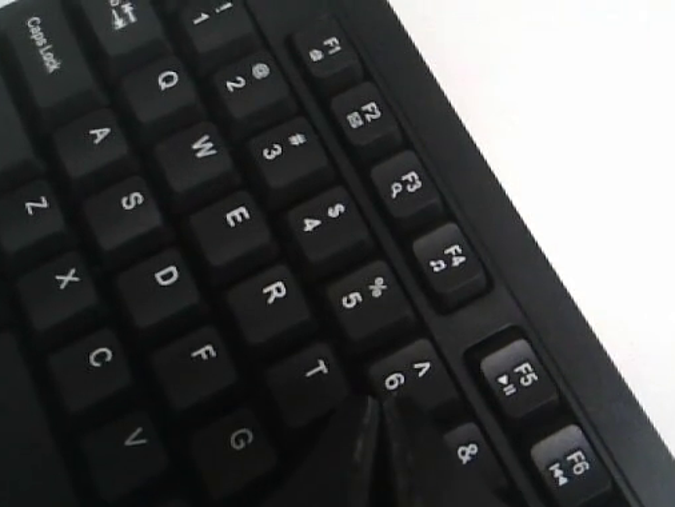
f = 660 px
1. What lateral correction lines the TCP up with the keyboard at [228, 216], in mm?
Something like 32 mm left.
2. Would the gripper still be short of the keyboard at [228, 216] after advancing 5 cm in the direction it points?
nope
